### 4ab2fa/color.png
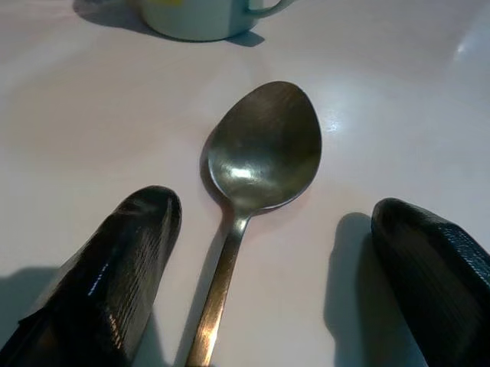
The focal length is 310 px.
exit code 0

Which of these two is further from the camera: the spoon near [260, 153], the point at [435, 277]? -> spoon near [260, 153]
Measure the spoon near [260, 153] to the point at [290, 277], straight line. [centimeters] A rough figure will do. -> 5
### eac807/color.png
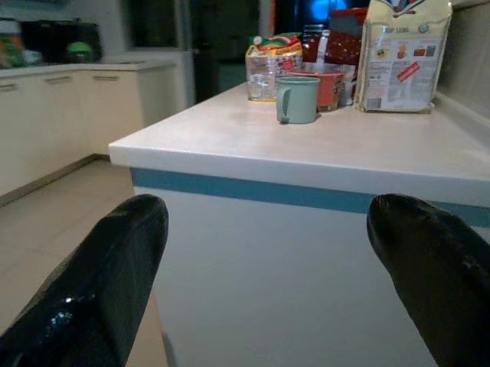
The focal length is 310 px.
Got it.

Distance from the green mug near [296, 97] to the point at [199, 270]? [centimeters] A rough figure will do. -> 35
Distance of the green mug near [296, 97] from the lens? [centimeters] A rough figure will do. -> 56
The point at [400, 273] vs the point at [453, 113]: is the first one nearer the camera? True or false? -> True.
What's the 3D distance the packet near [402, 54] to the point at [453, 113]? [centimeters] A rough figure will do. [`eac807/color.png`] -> 15
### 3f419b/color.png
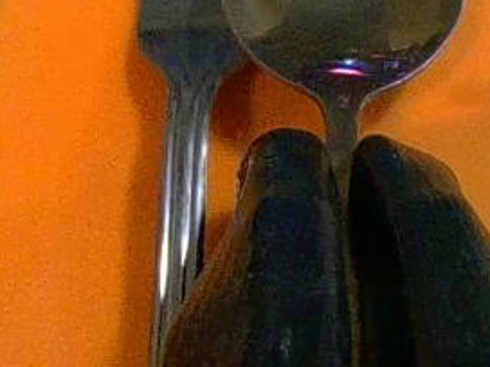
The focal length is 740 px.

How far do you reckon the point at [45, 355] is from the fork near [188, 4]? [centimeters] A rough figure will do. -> 6
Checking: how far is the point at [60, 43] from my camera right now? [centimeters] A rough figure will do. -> 13
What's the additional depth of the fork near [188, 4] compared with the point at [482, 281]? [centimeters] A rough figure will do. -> 5
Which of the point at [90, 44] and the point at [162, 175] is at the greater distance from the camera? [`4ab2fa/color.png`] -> point at [90, 44]
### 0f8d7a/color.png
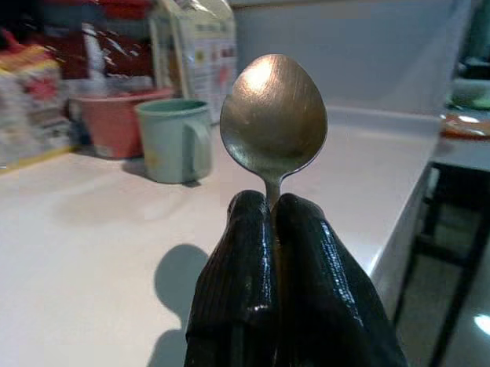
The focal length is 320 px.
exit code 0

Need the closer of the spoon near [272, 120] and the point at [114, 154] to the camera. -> spoon near [272, 120]
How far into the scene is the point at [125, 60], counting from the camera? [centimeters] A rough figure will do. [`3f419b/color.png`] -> 12
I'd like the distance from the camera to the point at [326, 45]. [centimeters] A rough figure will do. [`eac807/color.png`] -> 72
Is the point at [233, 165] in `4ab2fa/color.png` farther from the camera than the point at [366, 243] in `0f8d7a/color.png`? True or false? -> False.
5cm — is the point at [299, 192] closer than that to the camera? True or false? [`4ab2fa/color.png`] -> False.
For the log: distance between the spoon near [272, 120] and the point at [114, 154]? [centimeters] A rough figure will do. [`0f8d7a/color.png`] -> 37
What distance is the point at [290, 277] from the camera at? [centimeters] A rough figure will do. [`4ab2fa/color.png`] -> 10
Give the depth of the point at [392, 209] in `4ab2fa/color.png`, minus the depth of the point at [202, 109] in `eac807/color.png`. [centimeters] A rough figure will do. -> -63
